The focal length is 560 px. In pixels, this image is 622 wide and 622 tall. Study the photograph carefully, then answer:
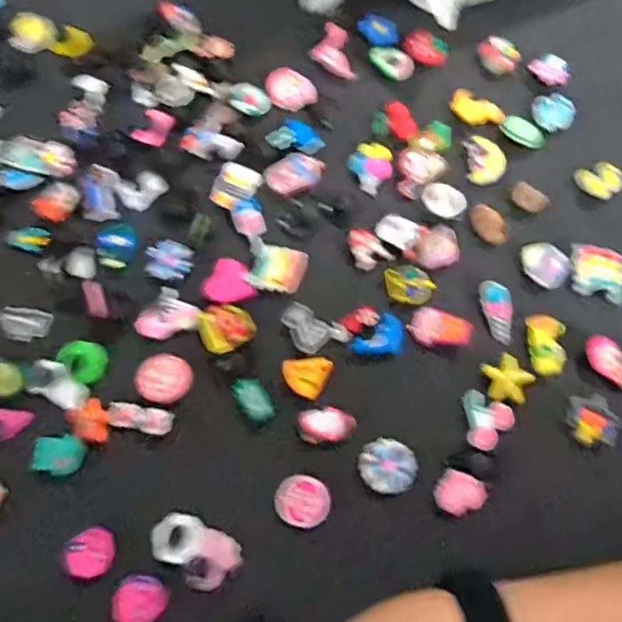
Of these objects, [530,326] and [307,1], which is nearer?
[530,326]

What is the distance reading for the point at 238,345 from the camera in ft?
1.113

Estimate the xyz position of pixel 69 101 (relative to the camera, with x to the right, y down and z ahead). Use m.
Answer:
(-0.167, -0.148, 0.393)

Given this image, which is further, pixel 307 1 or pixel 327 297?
pixel 307 1

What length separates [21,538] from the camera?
332 millimetres

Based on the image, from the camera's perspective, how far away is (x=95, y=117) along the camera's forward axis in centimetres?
39.0

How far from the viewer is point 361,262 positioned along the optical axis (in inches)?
13.44

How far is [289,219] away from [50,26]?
238mm

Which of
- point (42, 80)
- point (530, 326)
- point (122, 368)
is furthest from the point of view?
point (42, 80)

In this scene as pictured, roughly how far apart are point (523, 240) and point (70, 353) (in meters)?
0.284

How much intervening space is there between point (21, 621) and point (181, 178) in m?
0.258

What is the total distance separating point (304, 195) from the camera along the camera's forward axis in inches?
14.14

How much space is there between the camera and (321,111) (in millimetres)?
372

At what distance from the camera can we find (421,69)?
14.63 inches

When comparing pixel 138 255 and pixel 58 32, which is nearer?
pixel 138 255

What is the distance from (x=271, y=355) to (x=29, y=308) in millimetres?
155

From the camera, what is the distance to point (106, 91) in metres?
0.394

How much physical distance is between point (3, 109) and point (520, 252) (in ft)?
1.212

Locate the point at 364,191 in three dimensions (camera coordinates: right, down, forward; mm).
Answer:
(36, -79, 356)

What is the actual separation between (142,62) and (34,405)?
0.236m

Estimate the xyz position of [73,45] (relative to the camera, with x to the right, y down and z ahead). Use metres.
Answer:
(-0.174, -0.197, 0.412)

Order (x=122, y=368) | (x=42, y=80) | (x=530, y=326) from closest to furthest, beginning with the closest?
1. (x=530, y=326)
2. (x=122, y=368)
3. (x=42, y=80)

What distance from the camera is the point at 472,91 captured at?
1.197ft
